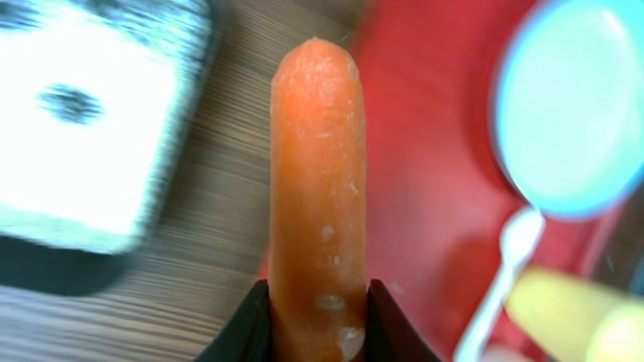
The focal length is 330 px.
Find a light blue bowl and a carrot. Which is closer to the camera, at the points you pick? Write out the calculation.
Light blue bowl: pixel (569, 102), depth ~ 27.9 cm
Carrot: pixel (318, 121), depth ~ 7.3 cm
Compare the depths: 7.3 < 27.9
Answer: carrot
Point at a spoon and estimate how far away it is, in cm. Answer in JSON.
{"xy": [524, 225], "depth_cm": 27.9}
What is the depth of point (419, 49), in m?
0.235
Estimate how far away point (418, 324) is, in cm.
27.9
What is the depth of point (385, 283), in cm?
26.2
